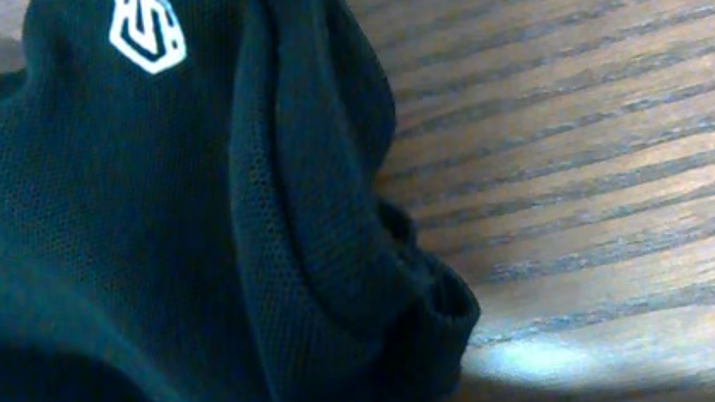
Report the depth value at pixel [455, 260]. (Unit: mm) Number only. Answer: 112
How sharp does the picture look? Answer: The picture is rather blurry and soft, with little fine detail.
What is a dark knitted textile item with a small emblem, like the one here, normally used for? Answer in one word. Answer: Clothing
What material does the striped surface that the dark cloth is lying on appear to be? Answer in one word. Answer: Wood
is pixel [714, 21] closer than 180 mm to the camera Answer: yes
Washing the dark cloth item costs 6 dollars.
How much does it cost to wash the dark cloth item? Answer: 6 dollars
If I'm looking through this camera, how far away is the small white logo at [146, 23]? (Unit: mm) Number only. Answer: 105
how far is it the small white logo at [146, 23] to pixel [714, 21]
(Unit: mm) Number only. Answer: 106
